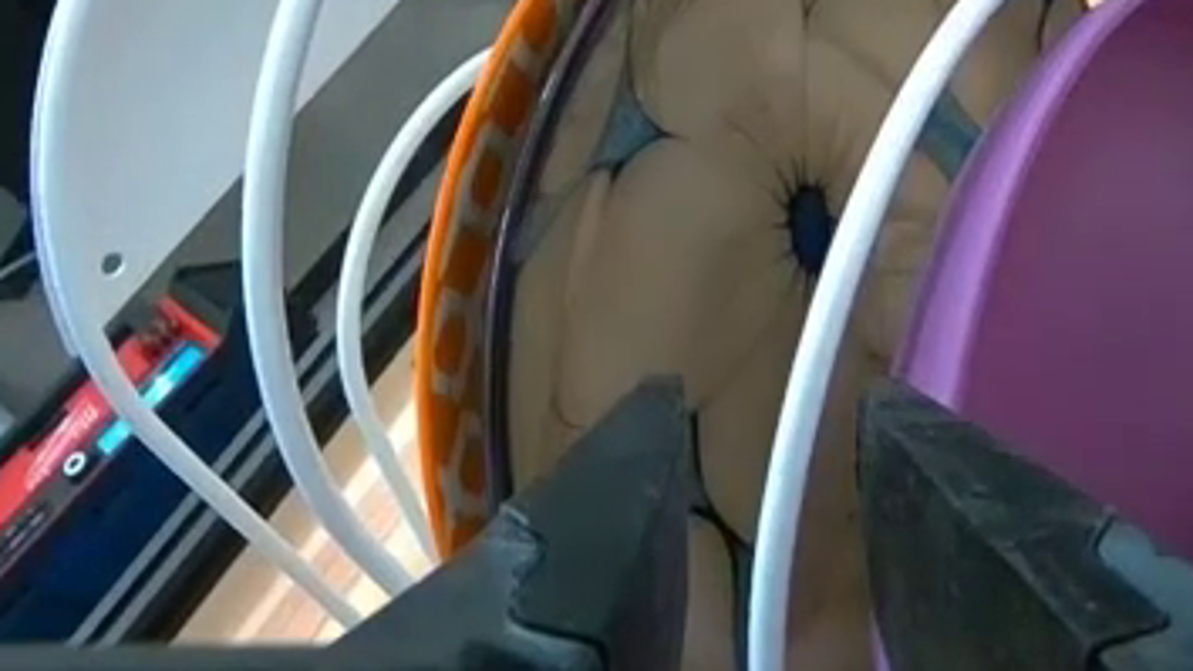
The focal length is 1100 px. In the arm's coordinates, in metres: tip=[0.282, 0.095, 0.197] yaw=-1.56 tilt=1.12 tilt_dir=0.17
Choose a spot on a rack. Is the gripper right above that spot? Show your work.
Rack: at (790, 423)
Going straight down, the gripper lands: below the image
Gap right in the image ~ -0.006 m
Gap up in the image ~ 0.022 m
Image right, in the arm's axes = (cos(yaw), sin(yaw)) = (cos(-1.56), sin(-1.56)) = (0.011, -1.000)
Image up, in the arm's axes = (-sin(yaw), cos(yaw)) = (1.000, 0.011)
Move = gap right * image right + gap up * image up = -0.006 * (0.011, -1.000) + 0.022 * (1.000, 0.011) = (0.022, 0.006) m
New position = tip + move = (0.282, 0.095) + (0.022, 0.006) = (0.304, 0.101) m
Distance to move = sqrt(0.022**2 + 0.006**2) = 0.023 m
Lined up (within 0.02 m)? 0.023 >= 0.02, so no
